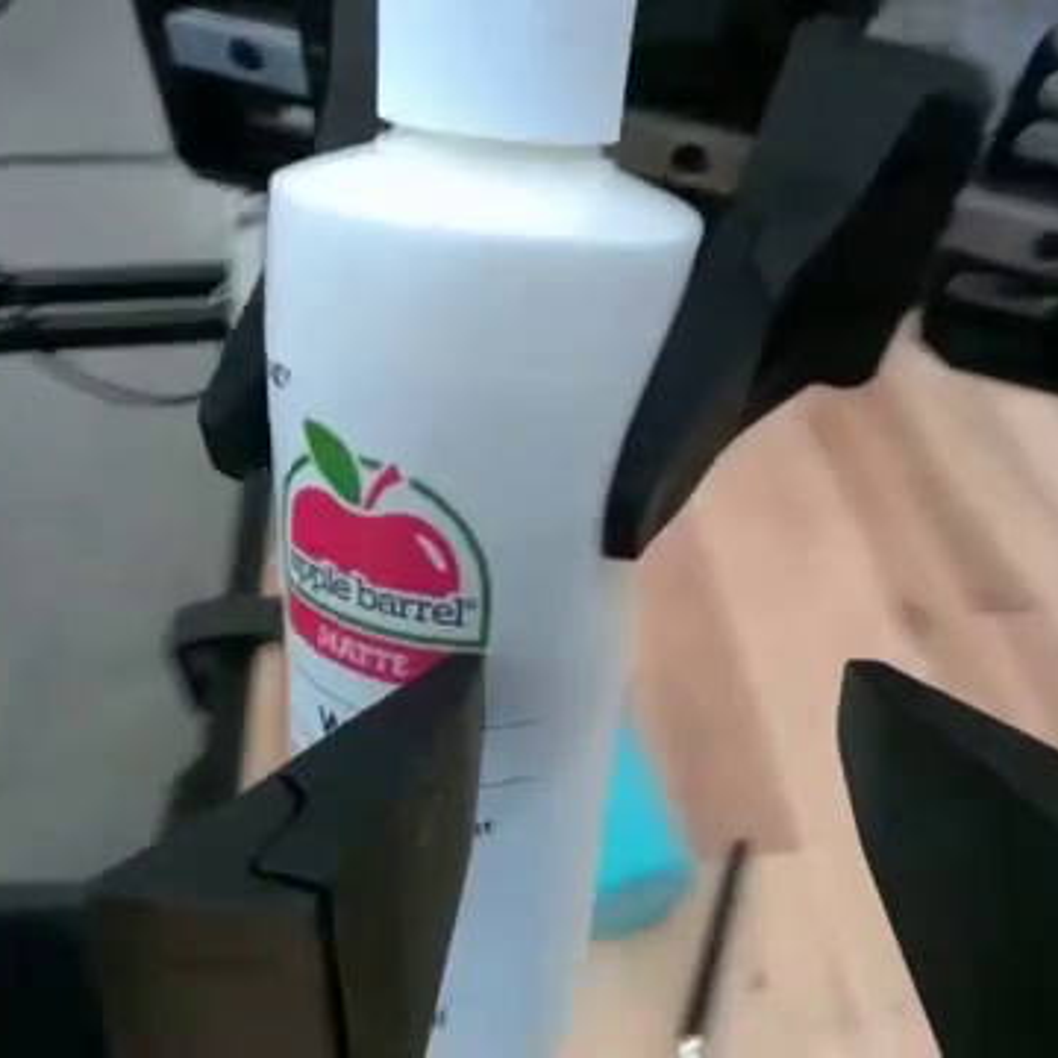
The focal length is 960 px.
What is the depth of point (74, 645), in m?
1.513
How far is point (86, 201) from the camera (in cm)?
261.0
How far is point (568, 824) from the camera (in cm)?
12.8
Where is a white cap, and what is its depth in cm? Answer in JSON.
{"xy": [498, 69], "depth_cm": 9.4}
